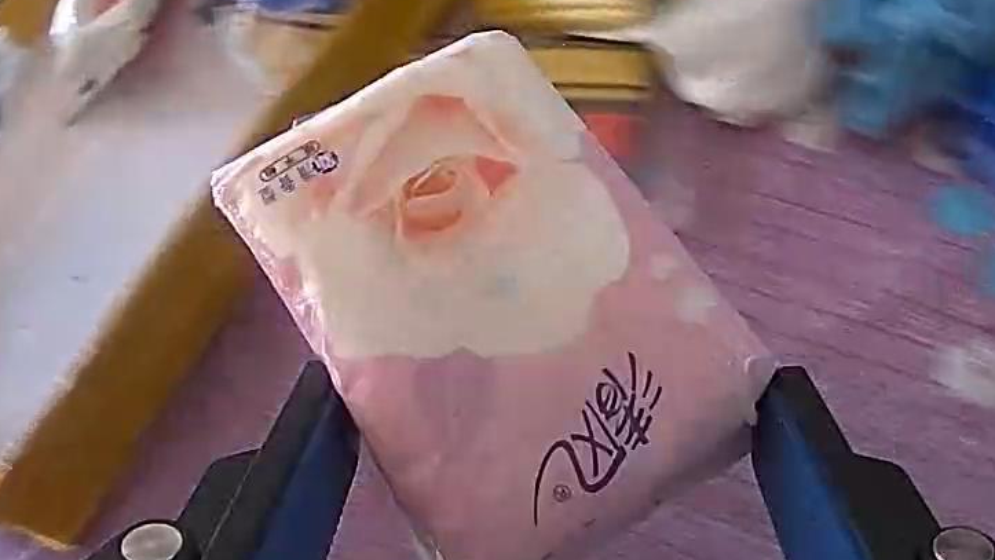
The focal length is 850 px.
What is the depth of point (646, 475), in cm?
10.2
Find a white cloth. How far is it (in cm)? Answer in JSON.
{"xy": [735, 44], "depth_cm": 23.0}
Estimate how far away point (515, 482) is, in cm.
9.9
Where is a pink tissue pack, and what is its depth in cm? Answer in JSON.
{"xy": [536, 366], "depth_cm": 10.4}
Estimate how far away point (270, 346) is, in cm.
24.2
